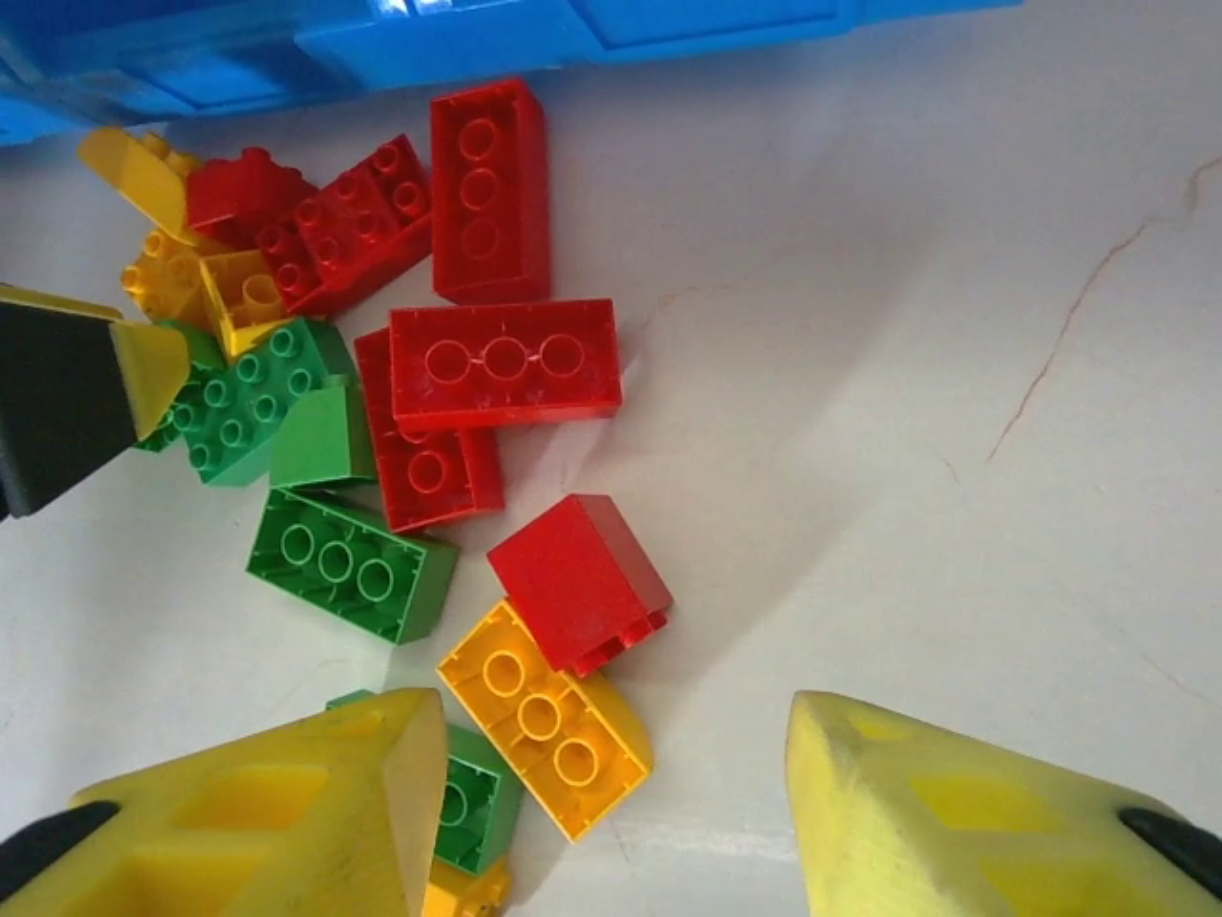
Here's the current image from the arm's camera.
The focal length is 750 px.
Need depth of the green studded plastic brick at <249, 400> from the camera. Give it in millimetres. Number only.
255

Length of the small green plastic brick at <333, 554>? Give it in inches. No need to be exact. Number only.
3

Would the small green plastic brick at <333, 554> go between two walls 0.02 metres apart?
no

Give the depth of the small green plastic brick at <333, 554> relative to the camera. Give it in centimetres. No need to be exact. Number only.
24

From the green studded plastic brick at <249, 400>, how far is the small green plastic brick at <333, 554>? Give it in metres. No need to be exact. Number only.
0.06

